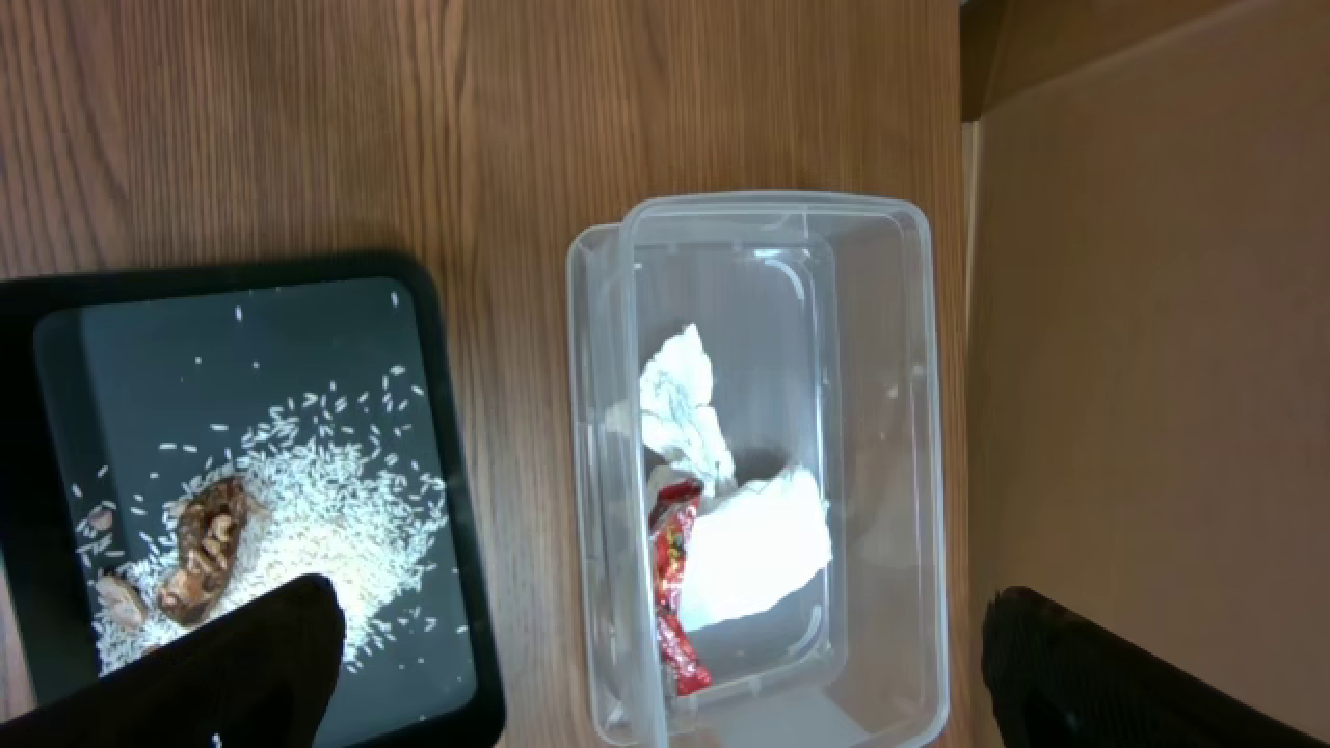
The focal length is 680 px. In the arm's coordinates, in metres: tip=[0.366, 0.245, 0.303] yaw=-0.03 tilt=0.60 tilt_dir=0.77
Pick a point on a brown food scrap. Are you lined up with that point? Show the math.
Brown food scrap: at (215, 516)
Where the gripper would land if lowered vertically: (427, 417)
Offset right in the image ≈ -0.099 m
Offset up in the image ≈ -0.043 m
Image right, in the arm's axes = (cos(yaw), sin(yaw)) = (cos(-0.03), sin(-0.03)) = (1.000, -0.030)
Image up, in the arm's axes = (-sin(yaw), cos(yaw)) = (0.030, 1.000)
Move = offset right × image right + offset up × image up = -0.099 × (1.000, -0.030) + (-0.043) × (0.030, 1.000) = (-0.100, -0.040) m
New position = tip + move = (0.366, 0.245) + (-0.100, -0.040) = (0.266, 0.205) m
Length of the move = √((-0.100)² + (-0.040)²) = 0.108 m
Lined up (within 0.02 m)? 0.108 ≥ 0.02, so no
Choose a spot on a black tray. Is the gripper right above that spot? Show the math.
Black tray: at (325, 329)
Where the gripper would land if lowered vertically: (427, 417)
Offset right in the image ≈ -0.050 m
Offset up in the image ≈ 0.048 m
Image right, in the arm's axes = (cos(yaw), sin(yaw)) = (cos(-0.03), sin(-0.03)) = (1.000, -0.030)
Image up, in the arm's axes = (-sin(yaw), cos(yaw)) = (0.030, 1.000)
Move = offset right × image right + offset up × image up = -0.050 × (1.000, -0.030) + 0.048 × (0.030, 1.000) = (-0.049, 0.050) m
New position = tip + move = (0.366, 0.245) + (-0.049, 0.050) = (0.317, 0.295) m
Length of the move = √((-0.049)² + 0.050²) = 0.070 m
Lined up (within 0.02 m)? 0.070 ≥ 0.02, so no
